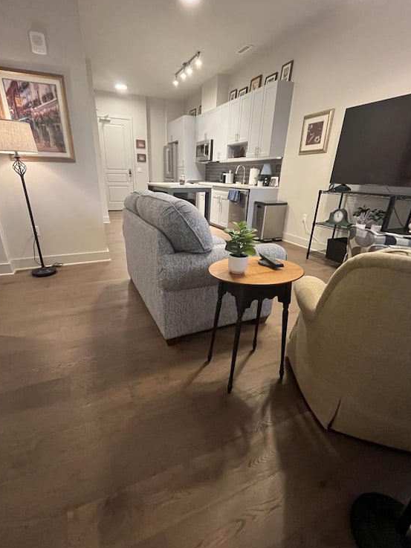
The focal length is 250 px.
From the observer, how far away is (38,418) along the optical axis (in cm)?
115

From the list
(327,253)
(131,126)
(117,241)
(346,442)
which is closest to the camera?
(346,442)

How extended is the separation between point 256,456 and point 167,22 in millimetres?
4803

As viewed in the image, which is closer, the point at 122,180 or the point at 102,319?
the point at 102,319

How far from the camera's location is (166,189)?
4032 mm

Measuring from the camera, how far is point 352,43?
124 inches

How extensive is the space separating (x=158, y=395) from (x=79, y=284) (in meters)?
1.73

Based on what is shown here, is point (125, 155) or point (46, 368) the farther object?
point (125, 155)

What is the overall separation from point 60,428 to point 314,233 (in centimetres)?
388

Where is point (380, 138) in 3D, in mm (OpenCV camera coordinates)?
(1819, -1408, 2851)

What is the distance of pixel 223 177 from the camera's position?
5.70m

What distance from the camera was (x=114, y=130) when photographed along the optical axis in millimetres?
6628

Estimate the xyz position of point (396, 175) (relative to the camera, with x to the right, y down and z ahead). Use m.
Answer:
(1.93, -0.99, 2.75)

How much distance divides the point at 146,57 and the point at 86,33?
109 centimetres

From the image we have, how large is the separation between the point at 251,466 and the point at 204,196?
5.28 m

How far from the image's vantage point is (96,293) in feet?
7.89

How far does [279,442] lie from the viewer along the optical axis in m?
1.12

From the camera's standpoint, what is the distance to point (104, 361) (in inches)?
60.3

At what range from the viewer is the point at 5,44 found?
2324 millimetres

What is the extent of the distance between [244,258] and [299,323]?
562mm

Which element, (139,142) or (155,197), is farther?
(139,142)

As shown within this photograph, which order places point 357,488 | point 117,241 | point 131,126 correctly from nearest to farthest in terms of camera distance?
point 357,488 → point 117,241 → point 131,126

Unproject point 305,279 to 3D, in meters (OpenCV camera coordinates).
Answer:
(0.54, 0.03, 1.41)
